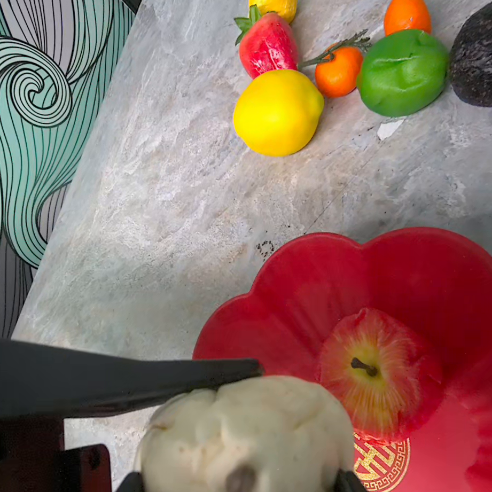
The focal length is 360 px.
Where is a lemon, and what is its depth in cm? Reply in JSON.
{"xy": [279, 105], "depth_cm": 30.8}
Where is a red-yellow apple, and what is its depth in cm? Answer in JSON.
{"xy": [379, 367], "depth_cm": 18.6}
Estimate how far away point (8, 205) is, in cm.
63.5
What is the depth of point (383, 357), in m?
0.186
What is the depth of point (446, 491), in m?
0.207
